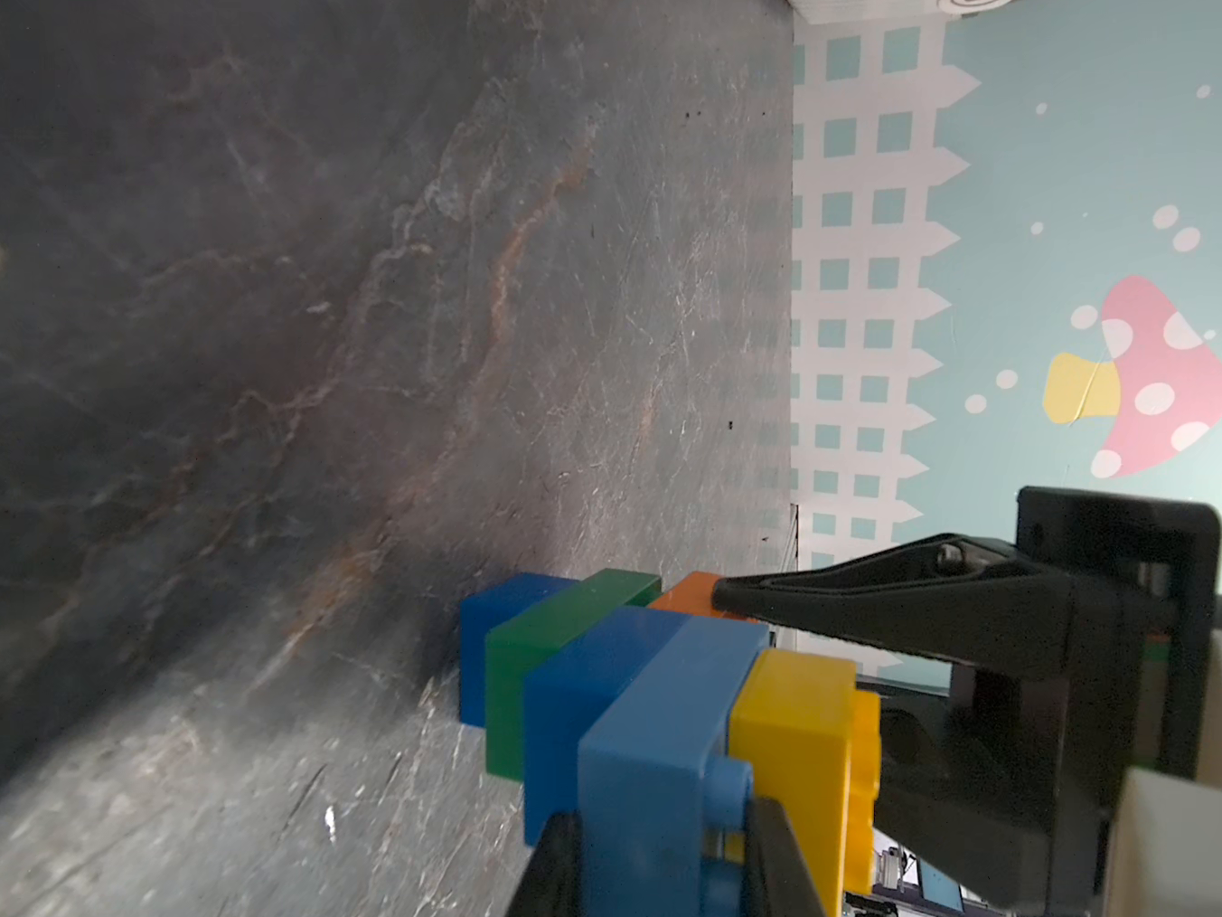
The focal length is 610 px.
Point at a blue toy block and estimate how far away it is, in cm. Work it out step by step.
Pixel: (661, 779)
Opposite edges: (579, 782), (747, 800)
Apparent size = sqrt((747 - 579)^2 + (800 - 782)^2) = 169 px
True size: about 2.4 cm
Distance from the camera = focal length * true size / apparent size = 610 * 2.4 / 169 = 8.7 cm
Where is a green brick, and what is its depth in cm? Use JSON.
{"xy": [529, 640], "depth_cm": 13.1}
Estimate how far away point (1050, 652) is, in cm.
13.1
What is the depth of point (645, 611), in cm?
14.5
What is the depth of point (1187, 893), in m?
0.064
